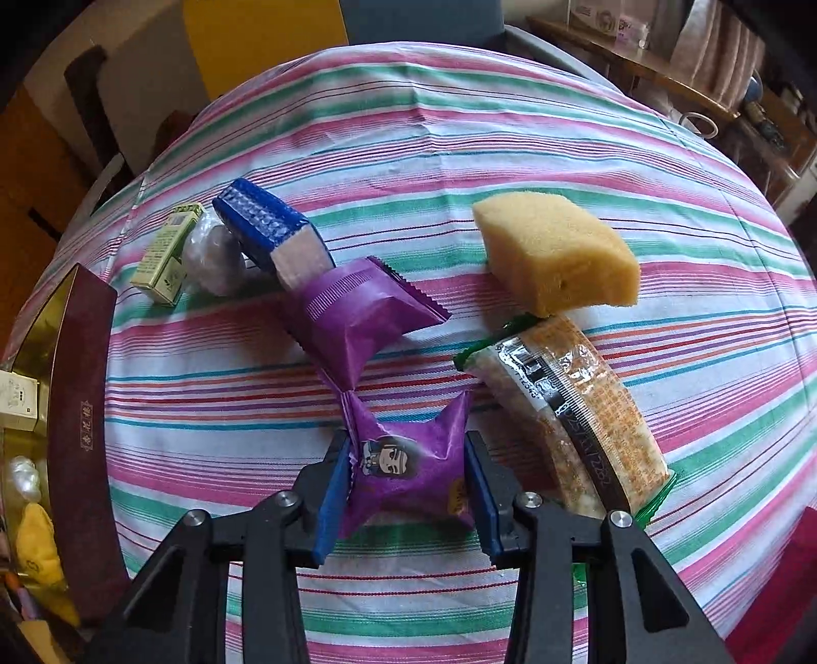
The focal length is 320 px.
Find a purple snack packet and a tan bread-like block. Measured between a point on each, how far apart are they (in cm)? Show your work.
Purple snack packet: at (353, 310), depth ≈ 12.0 cm
Tan bread-like block: at (557, 259), depth ≈ 10.4 cm
Offset in the image plane ≈ 7.9 cm
Depth offset = 12.0 − 10.4 = 1.6 cm
Distance = √(offset in the image plane² + depth offset²) = √(7.9² + 1.6²) = 8.1 cm
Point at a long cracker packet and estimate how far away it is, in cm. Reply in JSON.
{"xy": [543, 370], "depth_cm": 11.1}
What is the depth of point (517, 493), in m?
0.08
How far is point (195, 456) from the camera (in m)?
0.14
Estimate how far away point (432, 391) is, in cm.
13.8
